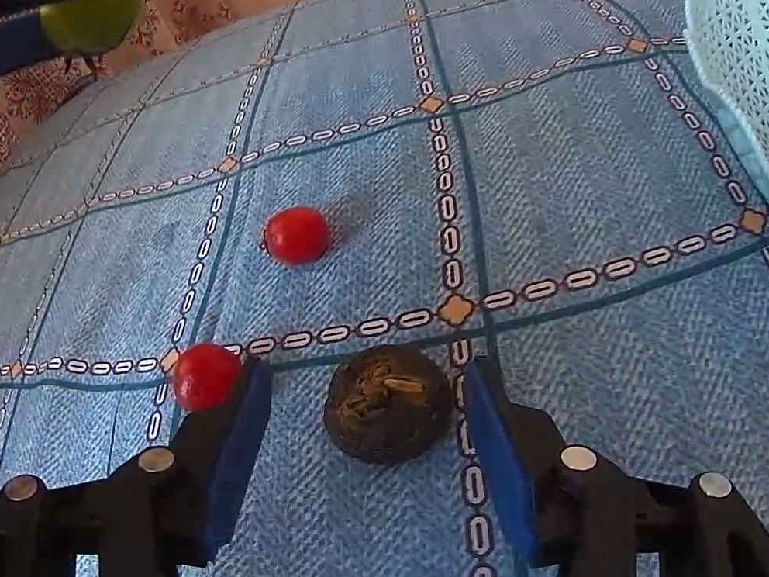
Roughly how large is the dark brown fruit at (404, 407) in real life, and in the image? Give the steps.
True span ≈ 3.8 cm
Edge pixels: (328, 389), (449, 419)
Span in the image = √((449 − 328)² + (419 − 389)²) = 125 px
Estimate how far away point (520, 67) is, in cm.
24.9
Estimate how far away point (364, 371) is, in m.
0.14
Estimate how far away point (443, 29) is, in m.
0.30
